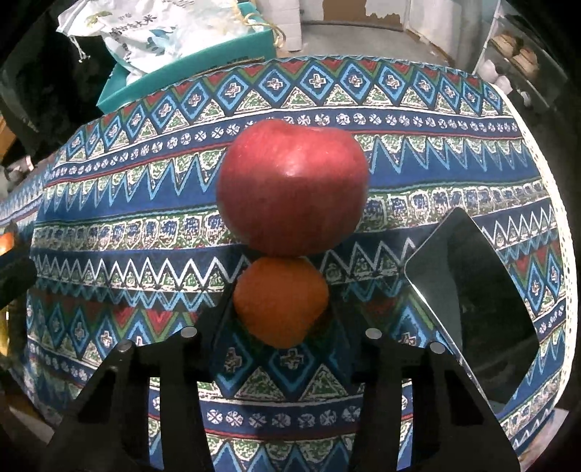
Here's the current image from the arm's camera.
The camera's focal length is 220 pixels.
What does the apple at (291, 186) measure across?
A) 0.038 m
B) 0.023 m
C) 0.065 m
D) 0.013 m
C
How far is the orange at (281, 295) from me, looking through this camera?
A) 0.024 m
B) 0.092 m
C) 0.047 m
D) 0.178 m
B
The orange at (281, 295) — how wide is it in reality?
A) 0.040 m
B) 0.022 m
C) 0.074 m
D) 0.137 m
A
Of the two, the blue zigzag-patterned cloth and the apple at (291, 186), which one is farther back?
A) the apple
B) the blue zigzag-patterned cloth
B
